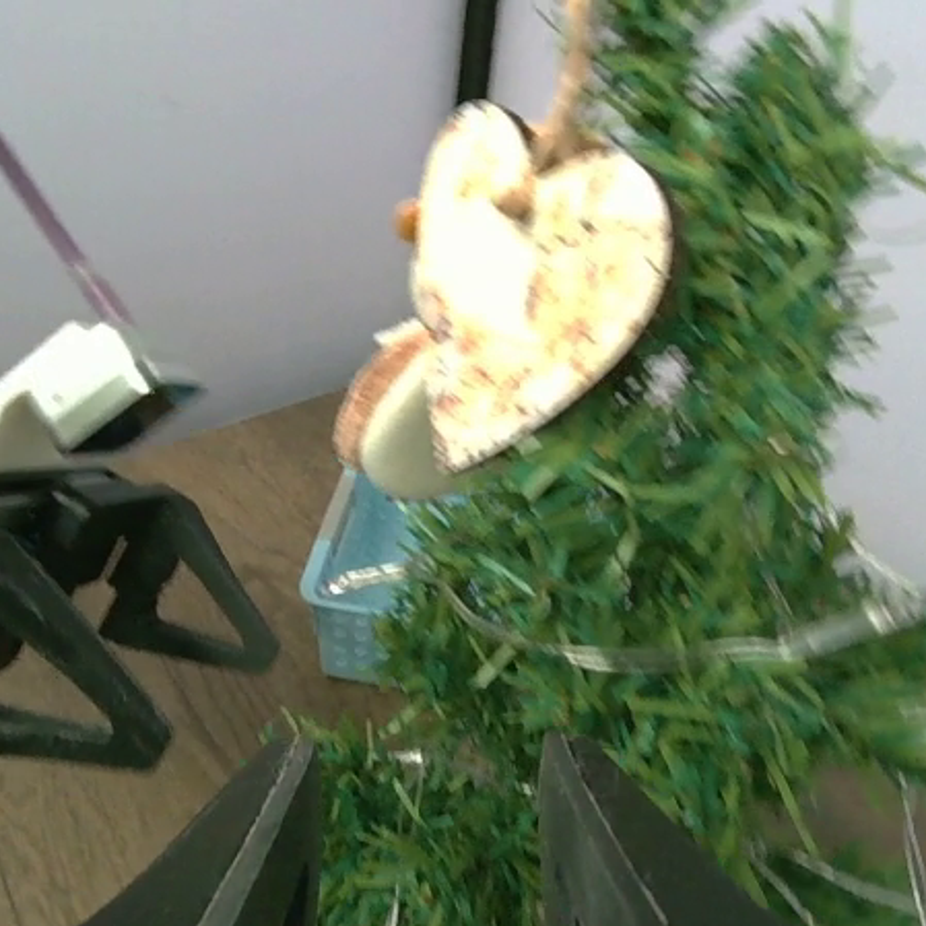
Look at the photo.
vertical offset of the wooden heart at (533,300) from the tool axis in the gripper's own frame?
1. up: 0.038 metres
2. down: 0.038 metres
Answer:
1
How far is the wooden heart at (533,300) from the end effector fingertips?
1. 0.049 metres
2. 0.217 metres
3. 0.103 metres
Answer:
3
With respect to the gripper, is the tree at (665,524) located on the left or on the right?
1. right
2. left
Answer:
1
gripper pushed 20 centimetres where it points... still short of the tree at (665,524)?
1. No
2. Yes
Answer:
1
